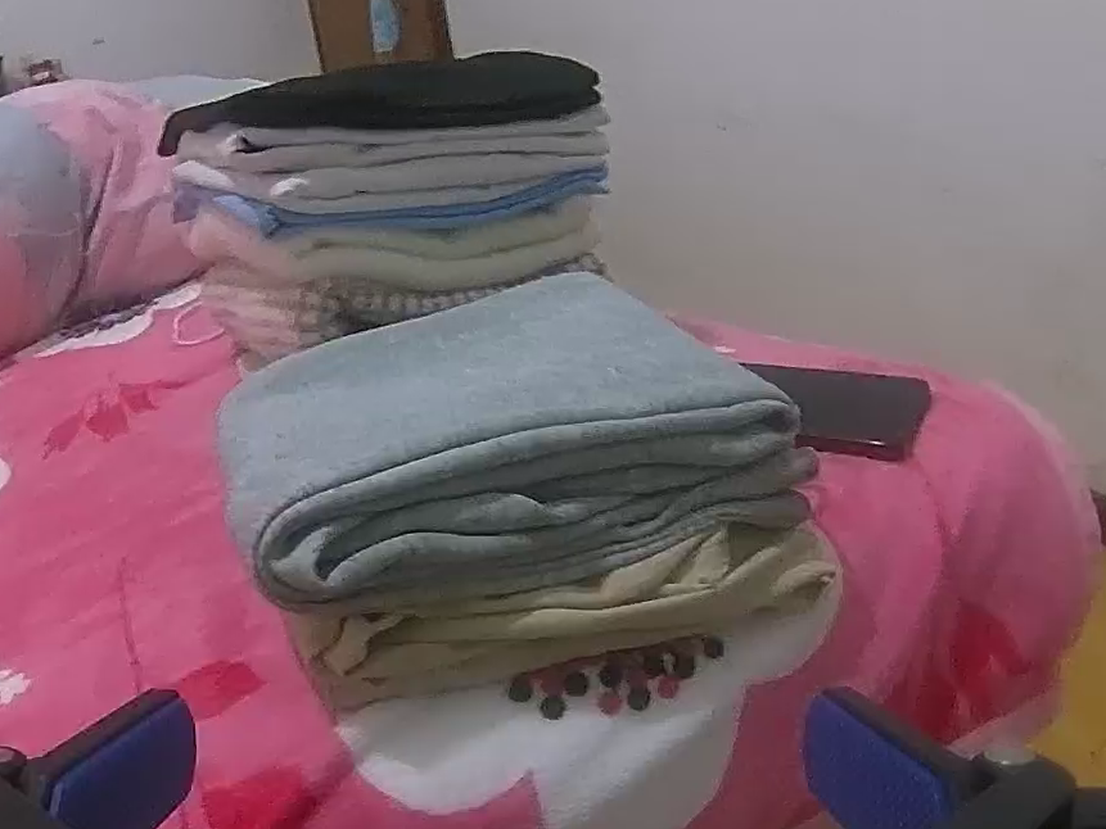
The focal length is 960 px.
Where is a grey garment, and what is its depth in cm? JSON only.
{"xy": [542, 431], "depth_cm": 36.7}
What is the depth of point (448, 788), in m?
0.358
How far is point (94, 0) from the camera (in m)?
2.372
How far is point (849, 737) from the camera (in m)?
0.115
